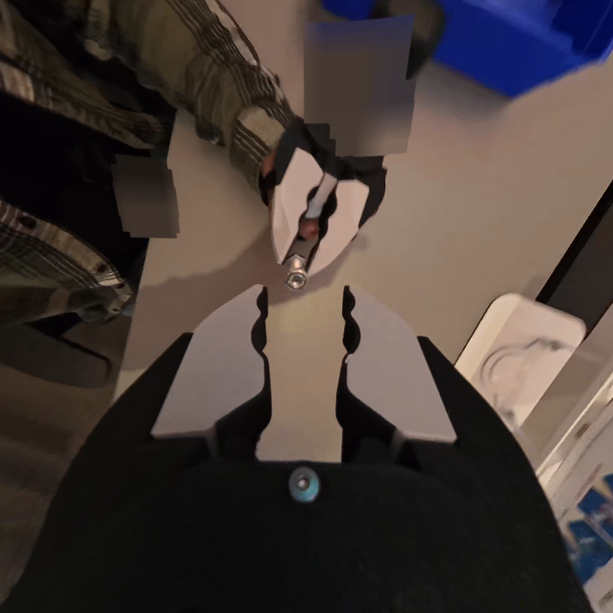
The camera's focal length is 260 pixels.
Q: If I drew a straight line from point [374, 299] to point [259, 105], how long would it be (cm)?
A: About 25.5 centimeters, straight-line.
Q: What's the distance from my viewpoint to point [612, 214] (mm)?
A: It's 366 millimeters away.
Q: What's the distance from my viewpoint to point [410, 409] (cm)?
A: Estimated at 6.8 centimeters.
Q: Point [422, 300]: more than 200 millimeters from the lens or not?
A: Yes.
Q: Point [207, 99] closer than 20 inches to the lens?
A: Yes.
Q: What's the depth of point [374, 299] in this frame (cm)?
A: Roughly 11.3 centimeters.
